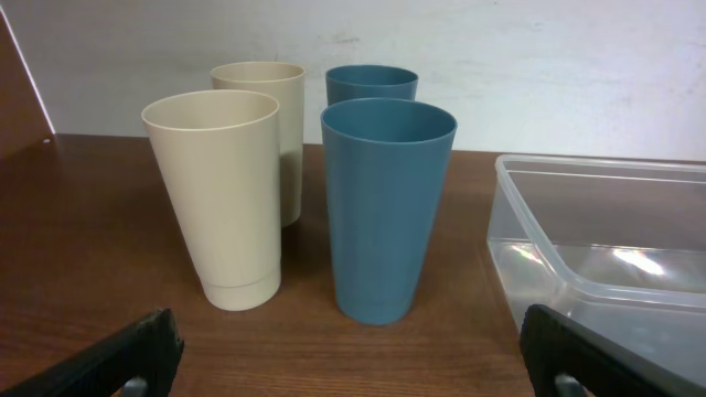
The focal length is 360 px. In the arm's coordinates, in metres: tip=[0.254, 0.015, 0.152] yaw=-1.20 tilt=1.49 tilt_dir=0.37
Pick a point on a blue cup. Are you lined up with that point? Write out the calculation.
Blue cup: at (386, 205)
Going straight down, the gripper lands: below the image
Offset right in the image ≈ 0.022 m
Offset up in the image ≈ 0.126 m
Image right, in the arm's axes = (cos(yaw), sin(yaw)) = (cos(-1.20), sin(-1.20)) = (0.362, -0.932)
Image up, in the arm's axes = (-sin(yaw), cos(yaw)) = (0.932, 0.362)
Move = offset right × image right + offset up × image up = 0.022 × (0.362, -0.932) + 0.126 × (0.932, 0.362) = (0.125, 0.025) m
Goal = tip + move = (0.254, 0.015) + (0.125, 0.025) = (0.379, 0.040) m
Length of the move = √(0.125² + 0.025²) = 0.127 m
Lined up (within 0.02 m)? 0.127 ≥ 0.02, so no
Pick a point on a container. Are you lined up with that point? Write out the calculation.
Container: at (597, 233)
Going straight down, the gripper lands: below the image
Offset right in the image ≈ 0.267 m
Offset up in the image ≈ 0.248 m
Image right, in the arm's axes = (cos(yaw), sin(yaw)) = (cos(-1.20), sin(-1.20)) = (0.362, -0.932)
Image up, in the arm's axes = (-sin(yaw), cos(yaw)) = (0.932, 0.362)
Move = offset right × image right + offset up × image up = 0.267 × (0.362, -0.932) + 0.248 × (0.932, 0.362) = (0.328, -0.159) m
Goal = tip + move = (0.254, 0.015) + (0.328, -0.159) = (0.582, -0.144) m
Length of the move = √(0.328² + (-0.159)²) = 0.365 m
Lined up (within 0.02 m)? 0.365 ≥ 0.02, so no
